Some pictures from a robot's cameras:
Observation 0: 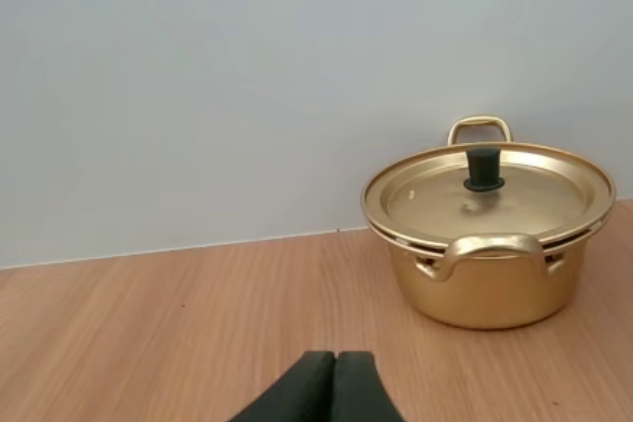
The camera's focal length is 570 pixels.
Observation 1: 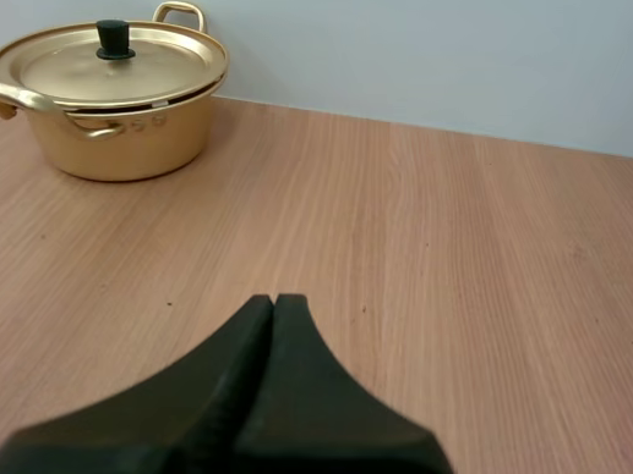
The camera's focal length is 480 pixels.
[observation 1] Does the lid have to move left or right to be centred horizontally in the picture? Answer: Right.
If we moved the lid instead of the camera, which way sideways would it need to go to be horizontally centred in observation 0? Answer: Left.
